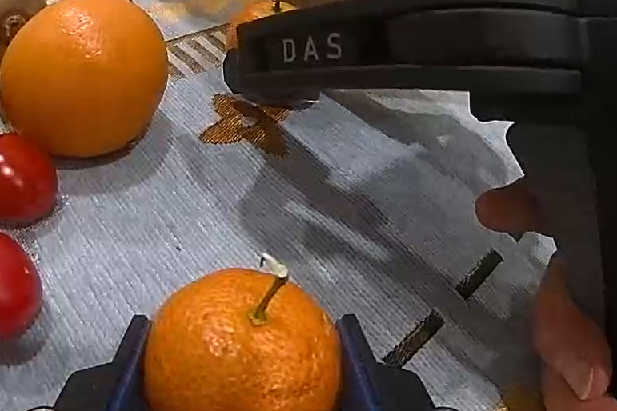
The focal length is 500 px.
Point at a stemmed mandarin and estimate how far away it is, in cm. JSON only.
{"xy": [242, 366], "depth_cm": 9.1}
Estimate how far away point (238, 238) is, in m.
0.16
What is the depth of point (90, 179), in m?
0.16
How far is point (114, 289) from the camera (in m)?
0.14
